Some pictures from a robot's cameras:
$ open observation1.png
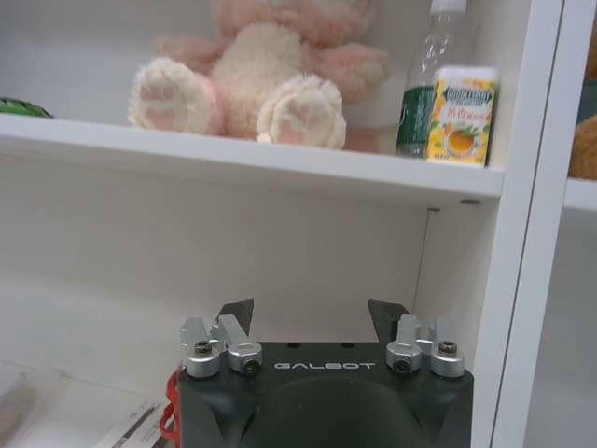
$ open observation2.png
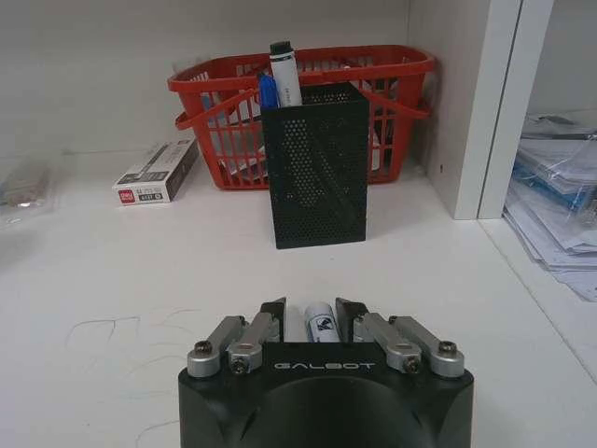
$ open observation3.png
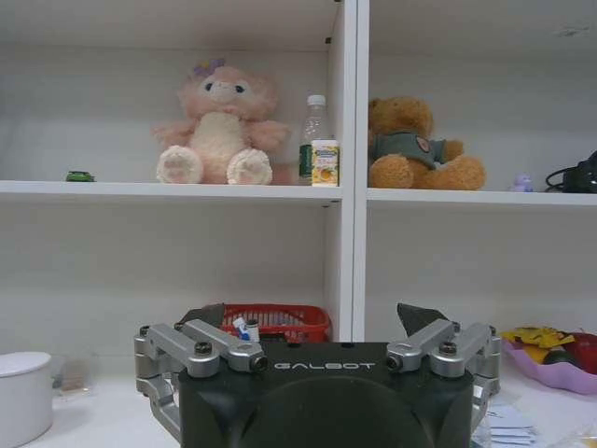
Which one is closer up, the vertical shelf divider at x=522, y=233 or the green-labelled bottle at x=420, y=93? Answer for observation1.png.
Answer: vertical shelf divider
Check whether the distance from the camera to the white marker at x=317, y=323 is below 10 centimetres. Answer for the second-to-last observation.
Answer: no
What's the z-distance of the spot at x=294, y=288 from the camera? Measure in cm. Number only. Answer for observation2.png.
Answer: 25.0
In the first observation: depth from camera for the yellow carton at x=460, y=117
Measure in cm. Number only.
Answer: 27.1
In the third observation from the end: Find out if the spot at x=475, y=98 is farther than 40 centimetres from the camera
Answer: no
